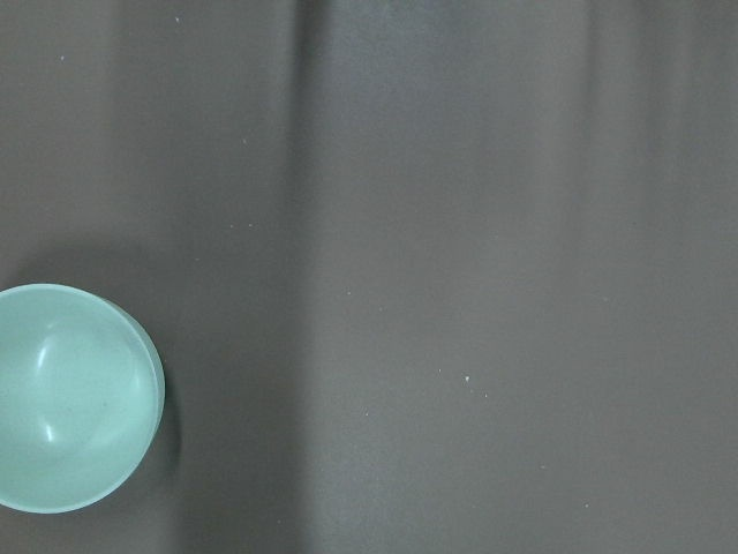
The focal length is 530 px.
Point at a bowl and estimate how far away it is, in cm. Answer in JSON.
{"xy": [81, 366], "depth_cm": 36.3}
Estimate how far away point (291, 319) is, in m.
0.37
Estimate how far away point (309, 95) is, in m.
0.36
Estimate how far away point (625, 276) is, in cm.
36.8
